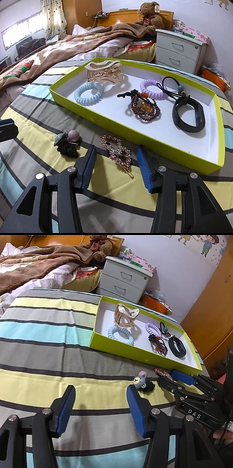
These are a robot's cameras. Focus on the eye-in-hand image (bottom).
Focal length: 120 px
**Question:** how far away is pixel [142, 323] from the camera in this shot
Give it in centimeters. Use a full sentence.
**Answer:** Seen from the camera, pixel [142, 323] lies at a depth of 31.9 cm.

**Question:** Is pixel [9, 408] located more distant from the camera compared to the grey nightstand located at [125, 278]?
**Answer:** No

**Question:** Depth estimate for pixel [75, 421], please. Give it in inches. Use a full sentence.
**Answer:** The range from the camera to pixel [75, 421] is 4.7 in.

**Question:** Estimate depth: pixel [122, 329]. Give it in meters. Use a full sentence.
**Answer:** The z-distance from the camera to pixel [122, 329] is 0.248 m.

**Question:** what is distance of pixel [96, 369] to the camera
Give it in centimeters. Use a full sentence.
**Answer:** Pixel [96, 369] appears at a camera distance of 17.7 cm.

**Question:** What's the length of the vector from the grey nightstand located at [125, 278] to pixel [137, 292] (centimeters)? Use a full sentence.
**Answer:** The direct distance between the grey nightstand located at [125, 278] and pixel [137, 292] works out to 15.3 cm.

